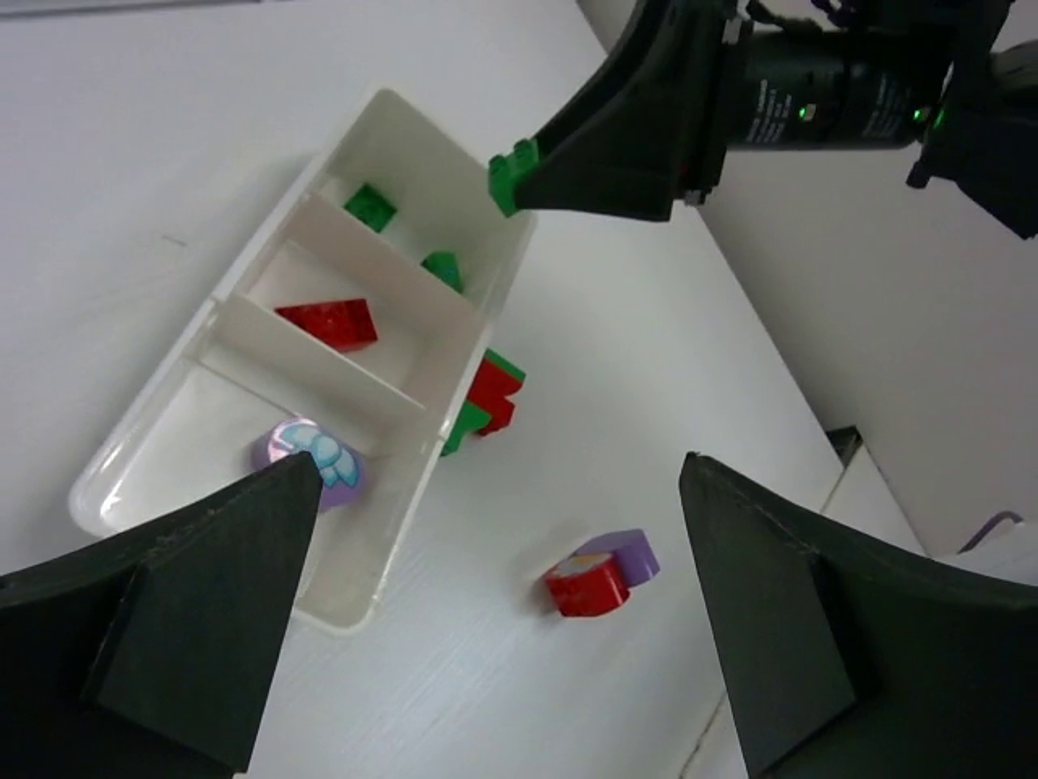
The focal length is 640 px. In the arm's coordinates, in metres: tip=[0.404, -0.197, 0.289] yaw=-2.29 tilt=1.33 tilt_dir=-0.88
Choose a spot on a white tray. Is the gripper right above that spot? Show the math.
White tray: at (244, 369)
Where the gripper would land: (239, 586)
Gap right in the picture ≈ -0.020 m
Gap up in the picture ≈ 0.127 m
Picture right, in the arm's axes = (cos(yaw), sin(yaw)) = (cos(-2.29), sin(-2.29)) = (-0.659, -0.752)
Picture up, in the arm's axes = (-sin(yaw), cos(yaw)) = (0.752, -0.659)
Move = gap right · picture right + gap up · picture up = -0.020 · (-0.659, -0.752) + 0.127 · (0.752, -0.659) = (0.109, -0.069) m
Goal = tip + move = (0.404, -0.197) + (0.109, -0.069) = (0.513, -0.266) m
Length of the move = √(0.109² + (-0.069)²) = 0.129 m
Lined up (within 0.02 m)? 0.129 ≥ 0.02, so no
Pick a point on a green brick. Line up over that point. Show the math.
Green brick: at (441, 260)
Where the gripper would land: (239, 586)
Gap right in the picture ≈ 0.096 m
Gap up in the picture ≈ 0.234 m
Picture right, in the arm's axes = (cos(yaw), sin(yaw)) = (cos(-2.29), sin(-2.29)) = (-0.659, -0.752)
Picture up, in the arm's axes = (-sin(yaw), cos(yaw)) = (0.752, -0.659)
Move = gap right · picture right + gap up · picture up = 0.096 · (-0.659, -0.752) + 0.234 · (0.752, -0.659) = (0.113, -0.226) m
Goal = tip + move = (0.404, -0.197) + (0.113, -0.226) = (0.517, -0.423) m
Length of the move = √(0.113² + (-0.226)²) = 0.253 m
Already lined up (within 0.02 m)? 0.253 ≥ 0.02, so no
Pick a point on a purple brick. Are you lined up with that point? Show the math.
Purple brick: at (628, 547)
Where the gripper would land: (239, 586)
Gap right in the picture ≈ 0.255 m
Gap up in the picture ≈ 0.037 m
Picture right, in the arm's axes = (cos(yaw), sin(yaw)) = (cos(-2.29), sin(-2.29)) = (-0.659, -0.752)
Picture up, in the arm's axes = (-sin(yaw), cos(yaw)) = (0.752, -0.659)
Move = gap right · picture right + gap up · picture up = 0.255 · (-0.659, -0.752) + 0.037 · (0.752, -0.659) = (-0.140, -0.216) m
Goal = tip + move = (0.404, -0.197) + (-0.140, -0.216) = (0.264, -0.413) m
Length of the move = √((-0.140)² + (-0.216)²) = 0.257 m
Lined up (within 0.02 m)? 0.257 ≥ 0.02, so no
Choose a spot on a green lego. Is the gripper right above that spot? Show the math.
Green lego: at (368, 203)
Where the gripper would land: (239, 586)
Gap right in the picture ≈ 0.041 m
Gap up in the picture ≈ 0.273 m
Picture right, in the arm's axes = (cos(yaw), sin(yaw)) = (cos(-2.29), sin(-2.29)) = (-0.659, -0.752)
Picture up, in the arm's axes = (-sin(yaw), cos(yaw)) = (0.752, -0.659)
Move = gap right · picture right + gap up · picture up = 0.041 · (-0.659, -0.752) + 0.273 · (0.752, -0.659) = (0.178, -0.211) m
Goal = tip + move = (0.404, -0.197) + (0.178, -0.211) = (0.582, -0.408) m
Length of the move = √(0.178² + (-0.211)²) = 0.276 m
Lined up (within 0.02 m)? 0.276 ≥ 0.02, so no
